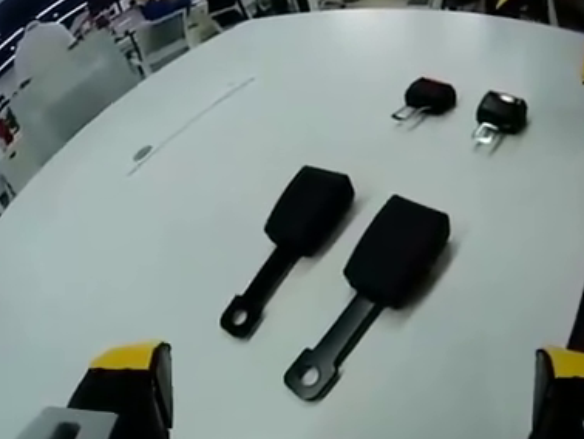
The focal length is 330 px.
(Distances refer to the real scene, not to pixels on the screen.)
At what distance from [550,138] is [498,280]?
0.610 ft

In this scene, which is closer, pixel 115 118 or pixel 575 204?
pixel 575 204

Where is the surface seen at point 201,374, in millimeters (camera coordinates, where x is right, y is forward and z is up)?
(-73, 225, -118)

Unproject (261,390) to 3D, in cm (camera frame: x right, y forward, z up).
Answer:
(-2.5, 20.4, -11.7)

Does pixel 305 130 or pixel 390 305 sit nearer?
pixel 390 305

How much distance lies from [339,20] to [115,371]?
0.850 metres

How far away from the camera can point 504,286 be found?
188mm

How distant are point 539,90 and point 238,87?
49.9 centimetres

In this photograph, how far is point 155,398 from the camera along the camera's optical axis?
7.9 cm

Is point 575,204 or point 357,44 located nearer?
point 575,204

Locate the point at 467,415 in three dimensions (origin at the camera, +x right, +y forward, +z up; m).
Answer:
(0.095, 0.148, -0.119)

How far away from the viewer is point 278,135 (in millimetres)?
402

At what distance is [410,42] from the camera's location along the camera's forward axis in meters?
0.497

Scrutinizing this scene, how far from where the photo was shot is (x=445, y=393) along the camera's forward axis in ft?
0.531

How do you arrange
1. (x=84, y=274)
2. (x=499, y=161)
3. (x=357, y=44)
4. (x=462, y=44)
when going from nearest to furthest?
(x=499, y=161) < (x=84, y=274) < (x=462, y=44) < (x=357, y=44)

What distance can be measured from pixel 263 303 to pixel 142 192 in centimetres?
27.6

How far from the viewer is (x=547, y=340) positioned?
0.498 ft

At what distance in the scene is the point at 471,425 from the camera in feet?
0.466

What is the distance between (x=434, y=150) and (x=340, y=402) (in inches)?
9.63

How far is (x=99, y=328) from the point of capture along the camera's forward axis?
28.9 centimetres

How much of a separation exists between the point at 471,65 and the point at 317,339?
0.428 meters

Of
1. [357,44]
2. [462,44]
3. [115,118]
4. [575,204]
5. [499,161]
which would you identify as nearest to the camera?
[575,204]

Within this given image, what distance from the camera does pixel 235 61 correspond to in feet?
2.310
